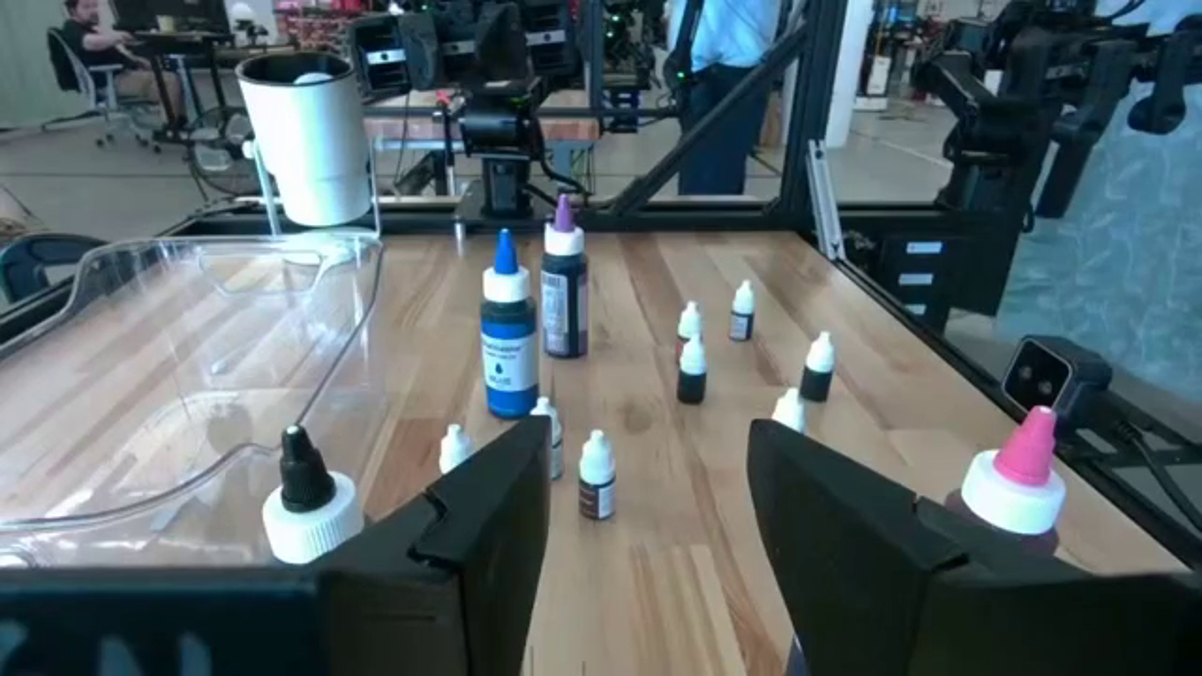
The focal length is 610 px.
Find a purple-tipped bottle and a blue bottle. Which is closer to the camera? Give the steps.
Purple-tipped bottle: pixel (566, 263), depth: about 43.5 cm
Blue bottle: pixel (508, 308), depth: about 36.1 cm
Comparison: 36.1 < 43.5
Closer: blue bottle
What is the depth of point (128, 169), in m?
4.377
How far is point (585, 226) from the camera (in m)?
0.767
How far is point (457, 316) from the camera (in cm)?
52.9
